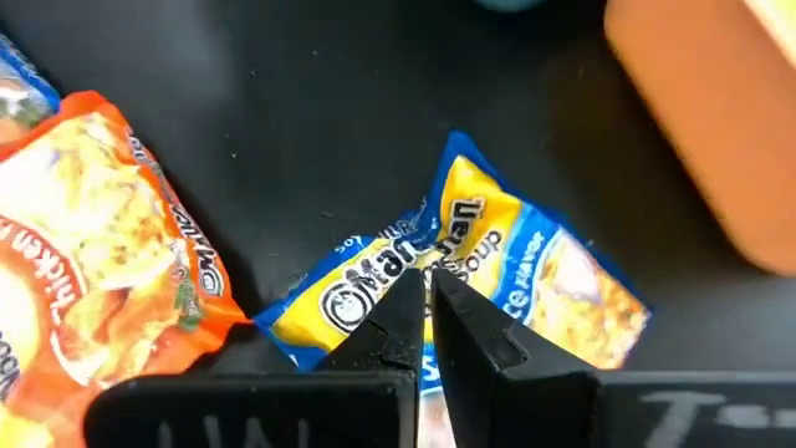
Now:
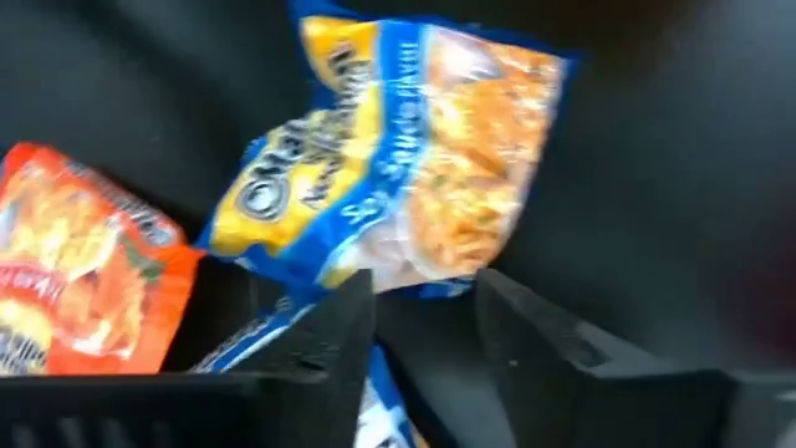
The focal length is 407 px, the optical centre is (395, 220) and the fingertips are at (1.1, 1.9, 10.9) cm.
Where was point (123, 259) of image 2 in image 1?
[171, 293]
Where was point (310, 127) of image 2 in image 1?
[419, 259]
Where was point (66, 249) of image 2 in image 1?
[99, 241]
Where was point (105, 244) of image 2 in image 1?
[156, 265]
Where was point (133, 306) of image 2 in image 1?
[145, 341]
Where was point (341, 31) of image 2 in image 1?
[485, 189]
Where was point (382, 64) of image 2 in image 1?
[512, 242]
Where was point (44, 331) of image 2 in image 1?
[31, 328]
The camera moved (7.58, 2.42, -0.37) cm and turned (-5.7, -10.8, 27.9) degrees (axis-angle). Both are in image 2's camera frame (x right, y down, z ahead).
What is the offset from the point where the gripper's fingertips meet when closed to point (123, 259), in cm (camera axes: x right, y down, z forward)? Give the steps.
In image 1: (171, 293)
Lens distortion: small
With the camera's turn undone = (171, 293) rotated by (5.7, 10.8, -27.9) degrees = (308, 319)
Shift in x = 308 - 123 = 185 px
Pixels from centre = 308 - 395 = -87 px
Depth = (focal length * move right - pixels from centre * move ahead) / shift = (407 * 7.58 - (-87) * (-0.37)) / 185 = (3085.06 - 32.19) / 185 = 3052.87 / 185 = 16.5 cm
Right of the camera = (x - centre x) * depth / focal length = (123 - 395) * 16.5 / 407 = -11.0 cm
Down from the camera = (y - centre y) * depth / focal length = (259 - 220) * 16.5 / 407 = 1.6 cm
From the fingertips = (right, down, depth) - fingertips = (-11.0, 1.6, 16.5) - (1.1, 1.9, 10.9) = (-12.1, -0.3, 5.6) cm
Would closing now pinch that exact spot? no
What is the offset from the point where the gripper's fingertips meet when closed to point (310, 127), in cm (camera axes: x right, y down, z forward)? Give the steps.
In image 1: (419, 259)
Lens distortion: small
With the camera's turn undone = (419, 259) rotated by (5.7, 10.8, -27.9) degrees = (501, 186)
Shift in x = 501 - 310 = 191 px
Pixels from centre = 501 - 395 = 106 px
Depth = (focal length * move right - pixels from centre * move ahead) / shift = (407 * 7.58 - 106 * (-0.37)) / 191 = (3085.06 - (-39.22)) / 191 = 3124.28 / 191 = 16.4 cm
Right of the camera = (x - centre x) * depth / focal length = (310 - 395) * 16.4 / 407 = -3.4 cm
Down from the camera = (y - centre y) * depth / focal length = (127 - 220) * 16.4 / 407 = -3.7 cm
From the fingertips = (right, down, depth) - fingertips = (-3.4, -3.7, 16.4) - (1.1, 1.9, 10.9) = (-4.5, -5.6, 5.5) cm
Would closing now pinch that exact spot? no
